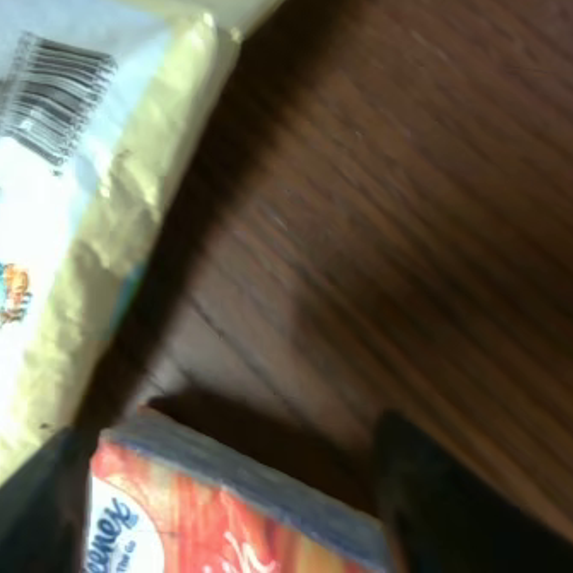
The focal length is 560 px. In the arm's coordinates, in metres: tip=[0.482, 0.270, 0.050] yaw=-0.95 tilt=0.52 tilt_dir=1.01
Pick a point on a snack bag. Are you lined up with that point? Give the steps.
Snack bag: pixel (197, 512)
Going straight down, the gripper lands at: (257, 403)
Error right in the picture ≈ -0.011 m
Error up in the picture ≈ -0.020 m
Picture right, in the arm's axes = (cos(yaw), sin(yaw)) = (cos(-0.95), sin(-0.95)) = (0.582, -0.813)
Picture up, in the arm's axes = (-sin(yaw), cos(yaw)) = (0.813, 0.582)
Move = error right * picture right + error up * picture up = -0.011 * (0.582, -0.813) + (-0.020) * (0.813, 0.582) = (-0.023, -0.003) m
New position = tip + move = (0.482, 0.270) + (-0.023, -0.003) = (0.459, 0.267) m
Distance to move = sqrt((-0.023)^2 + (-0.003)^2) = 0.023 m
Lined up (within 0.02 m)? 0.023 >= 0.02, so no
